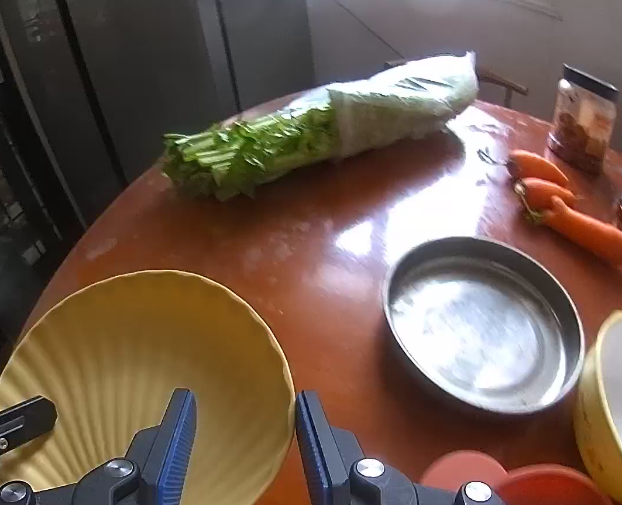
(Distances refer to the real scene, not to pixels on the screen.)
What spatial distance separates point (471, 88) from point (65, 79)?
1177 millimetres

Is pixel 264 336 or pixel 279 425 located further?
pixel 264 336

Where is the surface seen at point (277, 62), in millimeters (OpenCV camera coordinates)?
(-80, -602, 1028)

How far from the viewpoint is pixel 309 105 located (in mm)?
336

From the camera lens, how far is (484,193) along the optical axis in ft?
1.106

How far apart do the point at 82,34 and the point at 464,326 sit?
1.157 m

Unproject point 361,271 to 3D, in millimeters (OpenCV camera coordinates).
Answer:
(36, 13, 254)

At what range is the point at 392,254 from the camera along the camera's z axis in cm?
26.7

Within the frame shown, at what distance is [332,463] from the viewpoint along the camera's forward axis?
0.079 m

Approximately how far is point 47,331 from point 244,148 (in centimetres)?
20.7

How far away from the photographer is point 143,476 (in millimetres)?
66

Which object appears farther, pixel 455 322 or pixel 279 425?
pixel 455 322

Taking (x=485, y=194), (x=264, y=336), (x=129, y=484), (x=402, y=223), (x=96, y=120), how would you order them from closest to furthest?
(x=129, y=484), (x=264, y=336), (x=402, y=223), (x=485, y=194), (x=96, y=120)

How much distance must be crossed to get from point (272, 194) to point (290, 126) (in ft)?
0.216

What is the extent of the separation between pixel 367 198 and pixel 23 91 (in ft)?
4.953

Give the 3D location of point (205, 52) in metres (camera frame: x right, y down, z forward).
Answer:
(-0.218, -0.471, 0.722)

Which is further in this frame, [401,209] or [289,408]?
[401,209]

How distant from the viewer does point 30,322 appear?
218 millimetres

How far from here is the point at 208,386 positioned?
0.460 feet

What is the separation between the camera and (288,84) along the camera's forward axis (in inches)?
44.15

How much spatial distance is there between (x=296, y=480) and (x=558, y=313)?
0.202 meters

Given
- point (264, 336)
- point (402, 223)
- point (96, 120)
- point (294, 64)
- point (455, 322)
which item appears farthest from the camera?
point (294, 64)

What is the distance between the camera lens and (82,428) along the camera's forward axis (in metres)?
0.126
